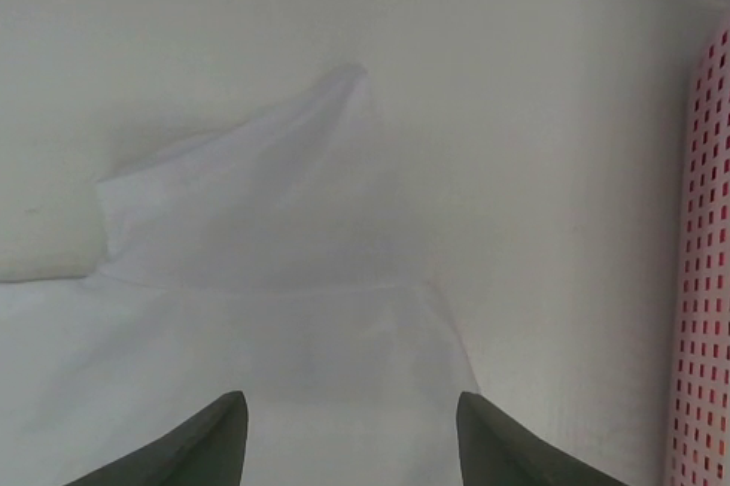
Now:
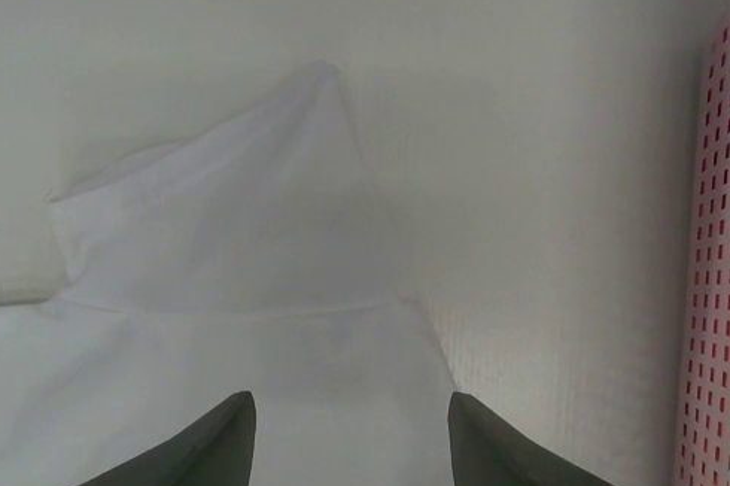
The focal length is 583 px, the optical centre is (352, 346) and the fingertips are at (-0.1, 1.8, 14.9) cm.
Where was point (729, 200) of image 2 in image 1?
[717, 193]
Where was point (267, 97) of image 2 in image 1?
[302, 93]
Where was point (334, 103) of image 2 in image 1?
[363, 101]
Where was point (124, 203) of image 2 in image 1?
[166, 185]
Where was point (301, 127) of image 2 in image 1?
[333, 121]
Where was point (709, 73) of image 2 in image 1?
[697, 86]
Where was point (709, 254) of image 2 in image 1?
[700, 245]
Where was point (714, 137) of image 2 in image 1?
[702, 141]
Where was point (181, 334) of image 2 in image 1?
[215, 310]
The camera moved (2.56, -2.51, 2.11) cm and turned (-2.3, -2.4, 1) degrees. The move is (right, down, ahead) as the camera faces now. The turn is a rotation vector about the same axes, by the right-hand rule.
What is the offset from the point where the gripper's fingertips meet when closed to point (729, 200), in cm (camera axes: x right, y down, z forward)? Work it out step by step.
Same point in image 1: (717, 193)
Lens distortion: small
With the camera's turn undone = (717, 193) rotated by (2.3, 2.4, -1) degrees = (754, 156)
Disparity in y = 156 − 200 = -44 px
Pixels from centre = 156 − 346 = -190 px
Depth = (focal length × move down − pixels from centre × move ahead) / disparity = (583 × (-2.51) − (-190) × 2.11) / (-44) = (-1463.33 − (-400.9)) / (-44) = -1062.43 / (-44) = 24.1 cm
Right of the camera ≈ 15.8 cm
Down from the camera ≈ -6.1 cm
From the fingertips = (right, down, depth) − fingertips = (15.8, -6.1, 24.1) − (-0.1, 1.8, 14.9) = (15.9, -7.9, 9.2) cm
Between the fingers? no
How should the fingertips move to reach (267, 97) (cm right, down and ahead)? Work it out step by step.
Same point in image 1: (302, 93)
Lens distortion: small
With the camera's turn undone = (302, 93) rotated by (2.3, 2.4, -1) degrees = (321, 66)
Disparity in x = 321 − 267 = 54 px
Pixels from centre = 321 − 352 = -31 px
Depth = (focal length × move right − pixels from centre × move ahead) / disparity = (583 × 2.56 − (-31) × 2.11) / 54 = (1492.48 − (-65.41)) / 54 = 1557.89 / 54 = 28.8 cm
Right of the camera = (x − centre x) × depth / focal length = (267 − 352) × 28.8 / 583 = -4.2 cm
Down from the camera = (y − centre y) × depth / focal length = (97 − 346) × 28.8 / 583 = -12.3 cm
From the fingertips = (right, down, depth) − fingertips = (-4.2, -12.3, 28.8) − (-0.1, 1.8, 14.9) = (-4.1, -14.1, 13.9) cm
Between the fingers? no
